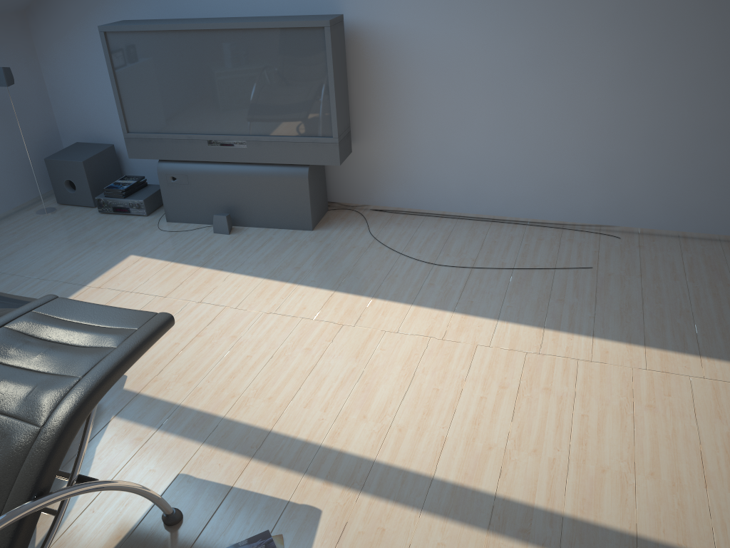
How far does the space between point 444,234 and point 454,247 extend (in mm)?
227

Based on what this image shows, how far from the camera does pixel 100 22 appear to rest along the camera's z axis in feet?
16.4

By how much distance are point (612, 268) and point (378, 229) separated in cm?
163

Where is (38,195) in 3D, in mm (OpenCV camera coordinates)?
(-2857, -682, 5526)

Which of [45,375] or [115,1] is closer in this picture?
[45,375]

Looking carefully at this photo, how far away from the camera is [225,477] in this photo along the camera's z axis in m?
2.57

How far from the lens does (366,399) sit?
9.67ft

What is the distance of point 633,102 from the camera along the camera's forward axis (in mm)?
3980

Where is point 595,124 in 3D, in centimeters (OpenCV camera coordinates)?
(150, -97, 412)

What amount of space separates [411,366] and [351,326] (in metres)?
0.50

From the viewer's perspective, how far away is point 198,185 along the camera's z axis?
475cm

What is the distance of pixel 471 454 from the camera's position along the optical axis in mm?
2609

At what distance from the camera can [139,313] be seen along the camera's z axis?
94.6 inches

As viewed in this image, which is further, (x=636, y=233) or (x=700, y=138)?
(x=636, y=233)

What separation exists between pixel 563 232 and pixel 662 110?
992 millimetres

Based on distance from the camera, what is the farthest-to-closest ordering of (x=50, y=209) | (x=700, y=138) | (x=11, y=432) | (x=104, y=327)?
(x=50, y=209) > (x=700, y=138) > (x=104, y=327) > (x=11, y=432)

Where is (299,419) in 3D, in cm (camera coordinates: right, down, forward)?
(-29, 65, 285)

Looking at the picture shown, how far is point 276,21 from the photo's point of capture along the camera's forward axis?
13.3ft

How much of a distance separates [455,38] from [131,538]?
135 inches

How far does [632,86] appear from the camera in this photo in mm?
3939

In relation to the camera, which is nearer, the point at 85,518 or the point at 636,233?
the point at 85,518

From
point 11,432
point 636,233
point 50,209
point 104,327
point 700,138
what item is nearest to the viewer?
point 11,432

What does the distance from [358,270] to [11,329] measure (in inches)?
85.6
